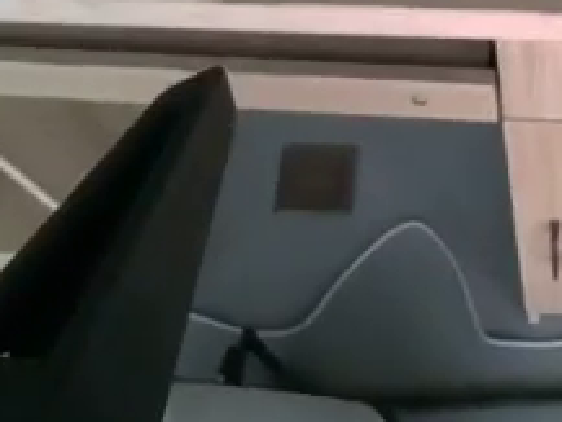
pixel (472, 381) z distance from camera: 114.1 cm
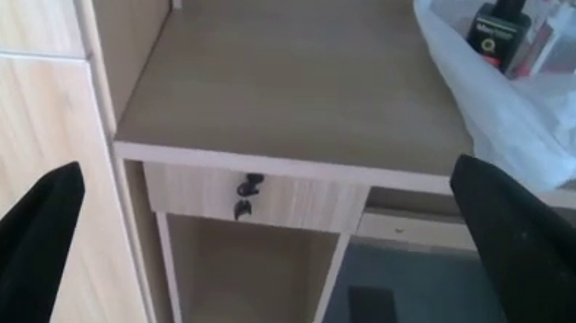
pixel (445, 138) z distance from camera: 58.5 cm
